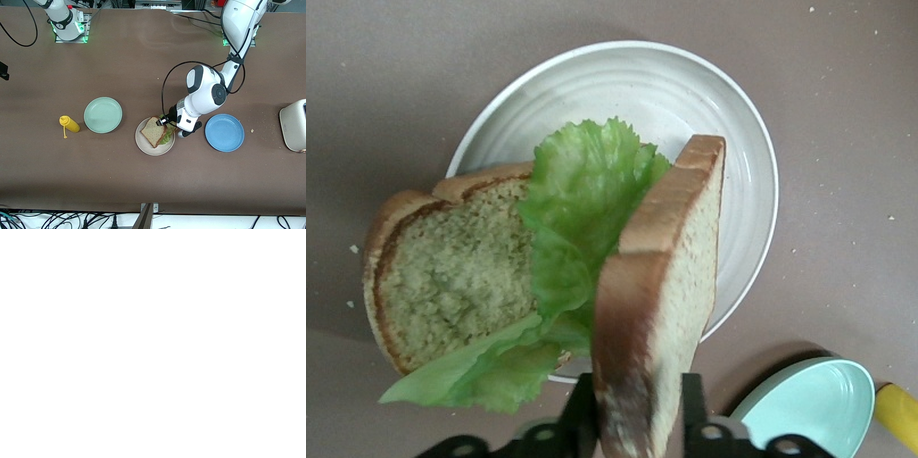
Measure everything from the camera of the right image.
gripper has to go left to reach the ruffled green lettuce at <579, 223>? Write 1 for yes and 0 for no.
1
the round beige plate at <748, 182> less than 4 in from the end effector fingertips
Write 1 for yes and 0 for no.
0
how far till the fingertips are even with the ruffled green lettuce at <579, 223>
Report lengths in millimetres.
23
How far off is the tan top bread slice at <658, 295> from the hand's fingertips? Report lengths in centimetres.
6.5
